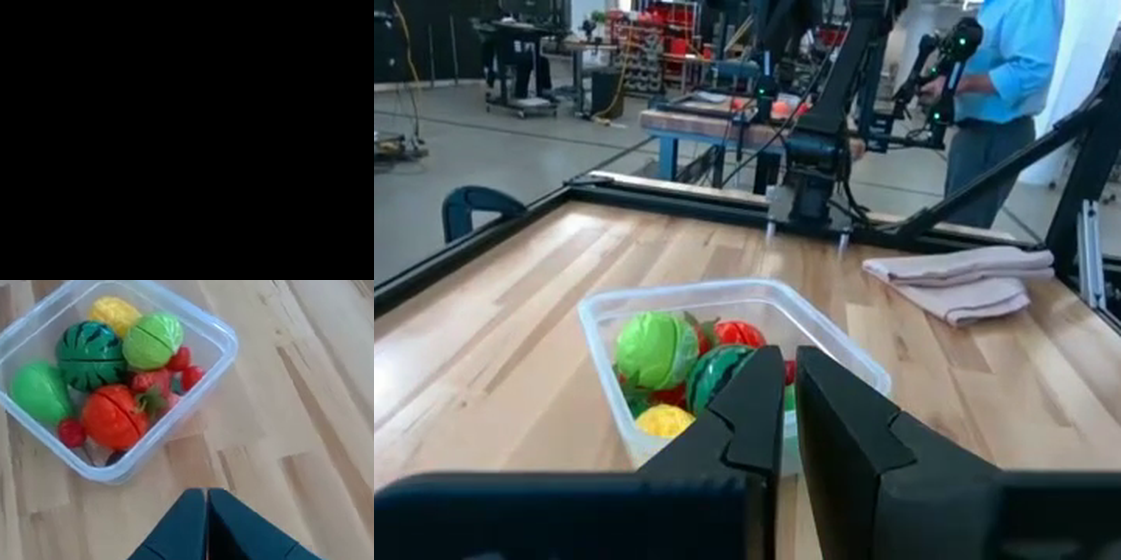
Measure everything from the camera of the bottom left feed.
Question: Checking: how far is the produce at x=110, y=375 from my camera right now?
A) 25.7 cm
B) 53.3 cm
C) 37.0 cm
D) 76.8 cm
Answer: C

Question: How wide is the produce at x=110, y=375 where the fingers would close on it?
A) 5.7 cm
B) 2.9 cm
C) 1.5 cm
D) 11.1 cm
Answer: A

